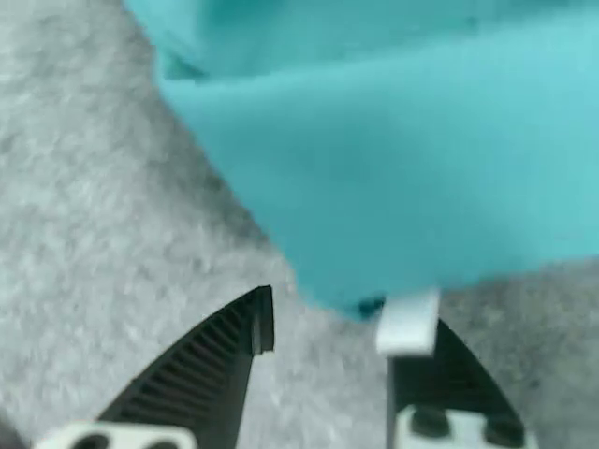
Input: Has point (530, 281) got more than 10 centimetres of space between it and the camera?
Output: Yes
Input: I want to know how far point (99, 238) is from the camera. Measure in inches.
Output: ~5.8 inches
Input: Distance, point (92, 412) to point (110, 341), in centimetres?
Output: ~3.4 centimetres
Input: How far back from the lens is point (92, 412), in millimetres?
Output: ~167 millimetres
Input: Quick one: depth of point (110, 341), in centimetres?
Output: ~15.8 centimetres
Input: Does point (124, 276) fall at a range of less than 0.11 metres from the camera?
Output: No
